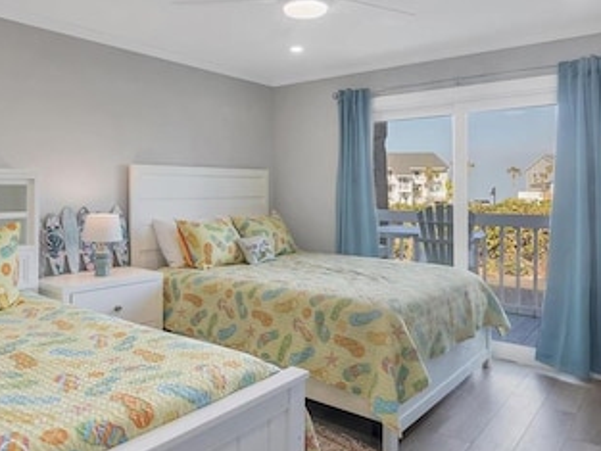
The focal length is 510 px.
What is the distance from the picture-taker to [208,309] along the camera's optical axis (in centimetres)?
344

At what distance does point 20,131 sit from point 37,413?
2.37 metres

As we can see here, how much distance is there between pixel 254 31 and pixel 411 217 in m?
2.16

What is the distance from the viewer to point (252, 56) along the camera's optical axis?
4213mm

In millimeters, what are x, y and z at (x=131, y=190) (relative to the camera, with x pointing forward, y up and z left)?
(3840, 281, 1328)

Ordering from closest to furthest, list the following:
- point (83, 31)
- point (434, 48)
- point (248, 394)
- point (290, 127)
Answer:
1. point (248, 394)
2. point (83, 31)
3. point (434, 48)
4. point (290, 127)

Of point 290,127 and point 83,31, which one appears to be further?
point 290,127

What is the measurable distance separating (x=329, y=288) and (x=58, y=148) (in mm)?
2082

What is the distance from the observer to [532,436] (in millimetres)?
2913

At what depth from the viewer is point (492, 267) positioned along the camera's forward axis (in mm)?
4456

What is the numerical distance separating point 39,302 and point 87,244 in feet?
3.36

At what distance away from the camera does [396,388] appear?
8.62 feet

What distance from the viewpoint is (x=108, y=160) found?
12.2 ft

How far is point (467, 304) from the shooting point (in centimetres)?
337

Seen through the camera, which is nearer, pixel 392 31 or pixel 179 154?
pixel 392 31

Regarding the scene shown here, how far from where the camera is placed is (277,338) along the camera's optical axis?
10.1ft

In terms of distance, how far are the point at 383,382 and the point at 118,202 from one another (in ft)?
7.82

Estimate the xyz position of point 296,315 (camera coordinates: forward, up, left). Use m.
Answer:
(3.01, -0.51, 0.04)

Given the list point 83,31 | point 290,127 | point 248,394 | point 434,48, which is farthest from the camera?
point 290,127

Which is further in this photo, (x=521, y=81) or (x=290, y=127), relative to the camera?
(x=290, y=127)

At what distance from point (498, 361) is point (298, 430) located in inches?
107

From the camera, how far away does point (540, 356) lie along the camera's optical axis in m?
3.86

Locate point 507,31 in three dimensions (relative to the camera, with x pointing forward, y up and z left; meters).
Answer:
(3.64, 1.41, -1.47)
